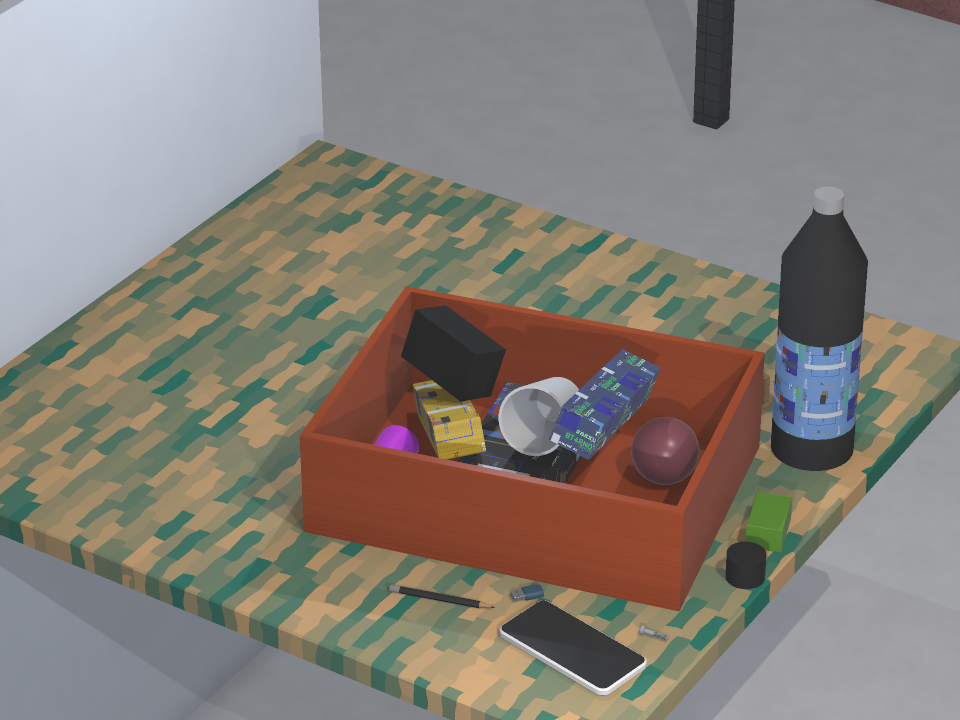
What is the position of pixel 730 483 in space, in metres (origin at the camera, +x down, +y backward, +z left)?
(0.127, -3.067, -0.257)

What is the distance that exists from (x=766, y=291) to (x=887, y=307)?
131.7cm

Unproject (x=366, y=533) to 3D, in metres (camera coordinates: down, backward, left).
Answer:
(0.176, -3.029, 0.115)

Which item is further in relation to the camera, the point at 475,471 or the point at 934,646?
the point at 934,646

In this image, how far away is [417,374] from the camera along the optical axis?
3.273m

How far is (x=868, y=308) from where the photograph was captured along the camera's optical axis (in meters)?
4.716

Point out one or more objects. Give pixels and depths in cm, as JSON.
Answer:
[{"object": "box", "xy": [604, 404], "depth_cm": 297.7}, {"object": "cylinder", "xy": [745, 565], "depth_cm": 295.6}]

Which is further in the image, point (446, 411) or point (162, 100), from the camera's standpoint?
point (162, 100)

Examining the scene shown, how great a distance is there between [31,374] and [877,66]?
2484 millimetres

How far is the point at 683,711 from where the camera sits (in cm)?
389.7

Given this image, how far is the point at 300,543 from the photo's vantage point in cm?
304.0

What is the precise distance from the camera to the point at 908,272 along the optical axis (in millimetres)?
4806

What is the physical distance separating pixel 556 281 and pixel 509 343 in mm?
269

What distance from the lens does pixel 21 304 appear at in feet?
10.869

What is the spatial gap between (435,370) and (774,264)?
1806 millimetres

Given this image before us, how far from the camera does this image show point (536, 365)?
10.535ft

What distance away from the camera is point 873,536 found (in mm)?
4213

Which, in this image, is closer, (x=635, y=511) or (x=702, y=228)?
(x=635, y=511)
